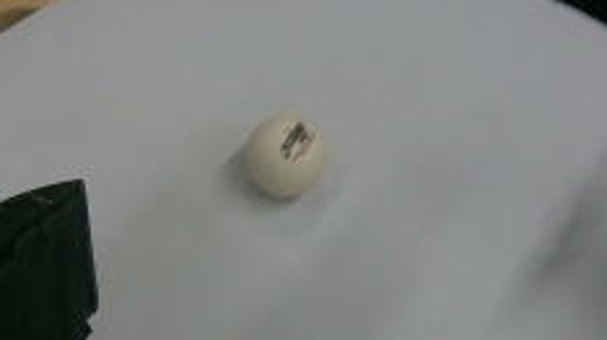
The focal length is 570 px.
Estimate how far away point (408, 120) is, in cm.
32.7
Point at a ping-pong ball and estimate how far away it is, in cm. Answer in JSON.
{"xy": [286, 146], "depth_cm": 25.9}
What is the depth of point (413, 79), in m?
0.346
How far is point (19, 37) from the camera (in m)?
0.323
